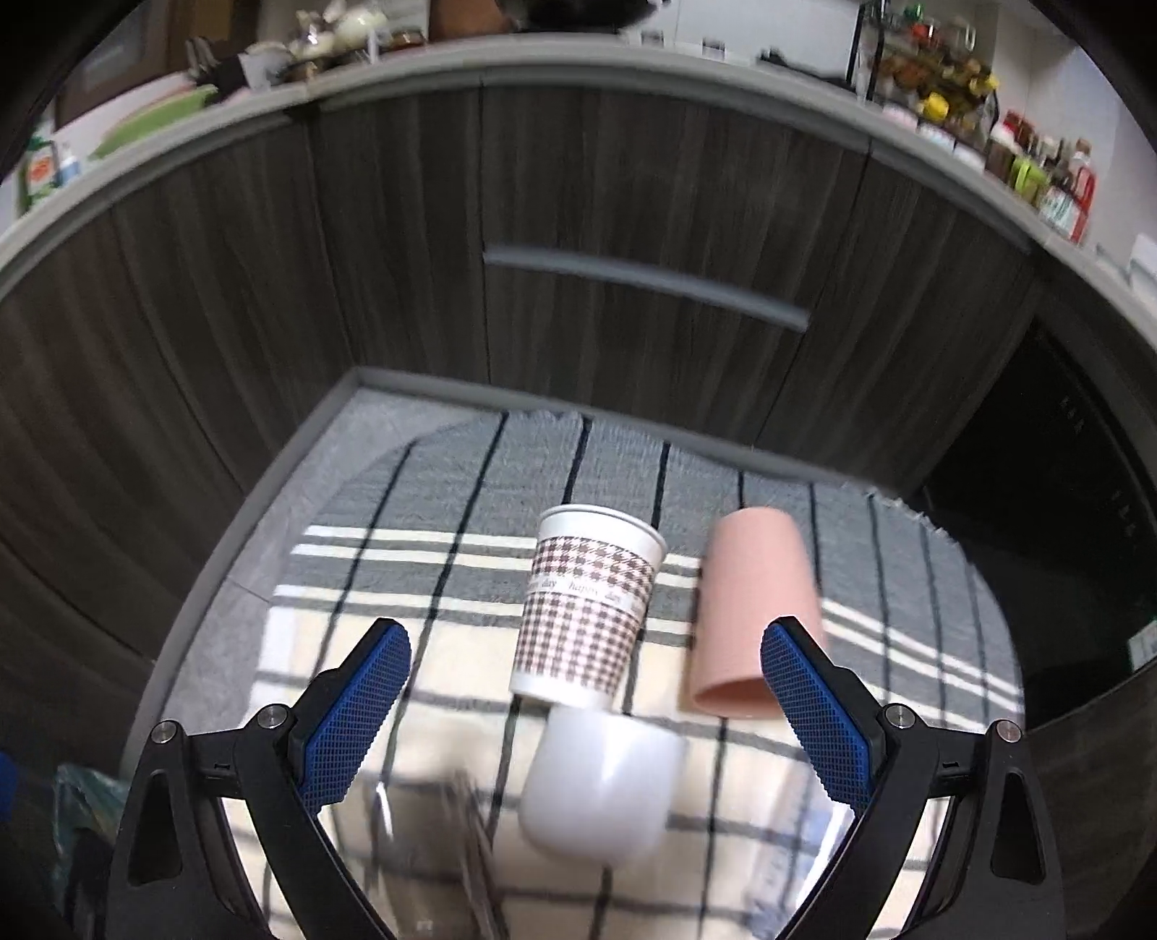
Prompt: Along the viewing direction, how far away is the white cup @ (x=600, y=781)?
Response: 14.8 cm

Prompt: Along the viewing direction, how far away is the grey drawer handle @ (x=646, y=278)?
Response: 68.4 cm

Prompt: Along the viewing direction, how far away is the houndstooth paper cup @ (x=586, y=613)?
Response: 19.7 cm

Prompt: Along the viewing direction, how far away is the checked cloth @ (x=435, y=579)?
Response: 26.1 cm

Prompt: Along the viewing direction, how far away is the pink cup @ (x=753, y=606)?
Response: 19.6 cm

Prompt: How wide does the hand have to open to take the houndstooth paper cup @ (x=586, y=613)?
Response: 5.9 cm

